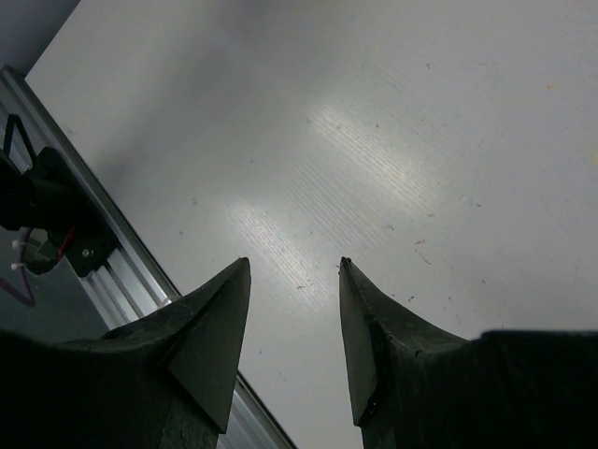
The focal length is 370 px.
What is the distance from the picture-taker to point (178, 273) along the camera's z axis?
1.397 ft

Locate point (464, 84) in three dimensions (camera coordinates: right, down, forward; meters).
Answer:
(0.150, -0.131, 0.346)

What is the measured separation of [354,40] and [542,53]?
0.586ft

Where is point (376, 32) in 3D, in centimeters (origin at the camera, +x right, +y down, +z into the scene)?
(7.3, -20.0, 38.4)

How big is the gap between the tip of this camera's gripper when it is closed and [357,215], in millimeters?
223

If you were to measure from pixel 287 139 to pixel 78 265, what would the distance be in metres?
0.31

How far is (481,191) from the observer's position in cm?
32.9

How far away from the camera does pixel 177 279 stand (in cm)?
42.5

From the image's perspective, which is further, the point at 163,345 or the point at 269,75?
the point at 269,75

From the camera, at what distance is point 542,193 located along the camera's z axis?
31.2 cm

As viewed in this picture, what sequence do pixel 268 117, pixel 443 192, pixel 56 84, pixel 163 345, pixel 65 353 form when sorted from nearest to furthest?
pixel 65 353 → pixel 163 345 → pixel 443 192 → pixel 268 117 → pixel 56 84

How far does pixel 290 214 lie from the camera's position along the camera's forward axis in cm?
38.8

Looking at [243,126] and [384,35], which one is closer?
[384,35]

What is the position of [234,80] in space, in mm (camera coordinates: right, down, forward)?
(-87, -169, 437)

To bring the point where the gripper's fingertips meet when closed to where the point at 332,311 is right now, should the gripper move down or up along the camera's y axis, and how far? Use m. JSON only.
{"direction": "down", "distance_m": 0.068}

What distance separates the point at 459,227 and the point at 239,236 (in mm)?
224

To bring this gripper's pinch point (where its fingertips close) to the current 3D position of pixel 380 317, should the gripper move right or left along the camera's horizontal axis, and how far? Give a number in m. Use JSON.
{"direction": "right", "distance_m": 0.023}

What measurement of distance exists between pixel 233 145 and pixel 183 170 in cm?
7.2

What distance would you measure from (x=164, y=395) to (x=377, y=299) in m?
0.06

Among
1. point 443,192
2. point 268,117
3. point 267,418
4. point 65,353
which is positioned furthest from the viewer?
point 268,117

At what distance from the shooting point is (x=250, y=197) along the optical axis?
407 mm

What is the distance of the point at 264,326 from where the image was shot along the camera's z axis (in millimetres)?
380

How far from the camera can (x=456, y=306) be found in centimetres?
32.2

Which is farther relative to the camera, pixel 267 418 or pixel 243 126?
pixel 243 126

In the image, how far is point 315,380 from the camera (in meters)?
0.35

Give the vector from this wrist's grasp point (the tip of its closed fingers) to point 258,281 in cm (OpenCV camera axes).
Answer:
(-4.6, 4.3, 24.1)

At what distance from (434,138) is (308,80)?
0.496ft
